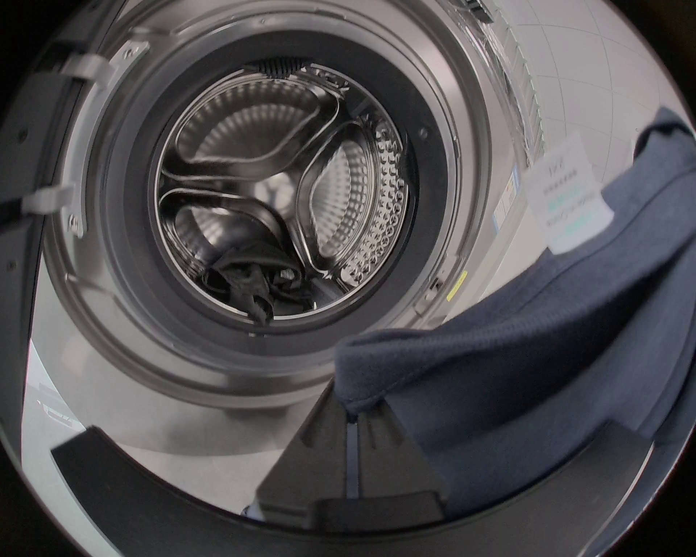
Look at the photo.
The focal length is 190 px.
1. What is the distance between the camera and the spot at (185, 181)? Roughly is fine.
0.26m
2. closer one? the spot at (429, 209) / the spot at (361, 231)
the spot at (429, 209)
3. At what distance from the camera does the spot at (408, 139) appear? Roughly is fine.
0.18m
